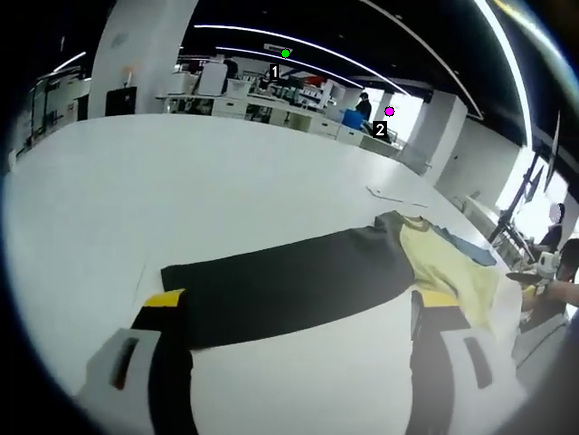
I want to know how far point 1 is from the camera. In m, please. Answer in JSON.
{"answer_m": 3.843}

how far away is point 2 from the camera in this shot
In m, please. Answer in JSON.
{"answer_m": 4.863}

